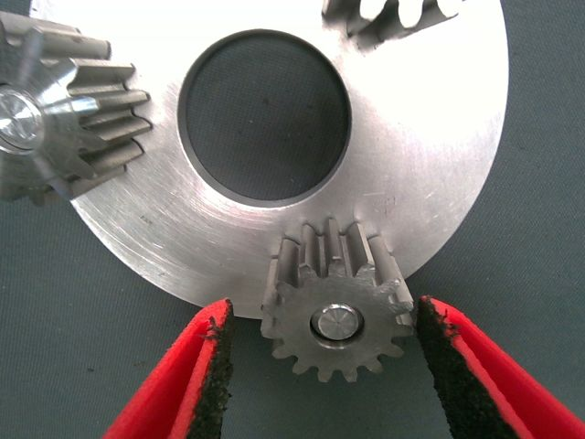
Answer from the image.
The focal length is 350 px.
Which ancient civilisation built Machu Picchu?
The Inca
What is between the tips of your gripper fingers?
A small metal gear
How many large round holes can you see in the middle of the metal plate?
One
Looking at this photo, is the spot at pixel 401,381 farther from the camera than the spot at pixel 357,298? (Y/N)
Y
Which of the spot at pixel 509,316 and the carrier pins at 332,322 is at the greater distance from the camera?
the spot at pixel 509,316
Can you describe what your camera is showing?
Toothed metal gears sit around a flat silver ring on a dark grey surface, with two red and black gripper fingers reaching in from the bottom.
